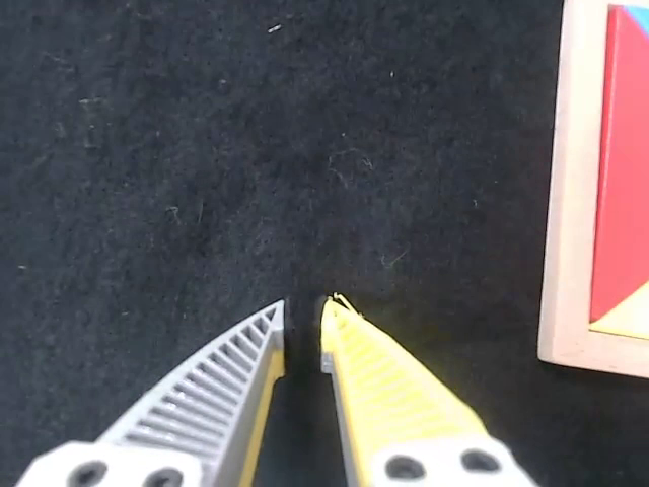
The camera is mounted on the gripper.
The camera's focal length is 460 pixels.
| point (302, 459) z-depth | 5.2 inches |
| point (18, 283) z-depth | 5.5 inches |
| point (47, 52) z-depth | 5.8 inches |
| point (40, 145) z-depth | 5.7 inches |
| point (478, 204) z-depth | 5.5 inches |
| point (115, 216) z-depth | 5.6 inches |
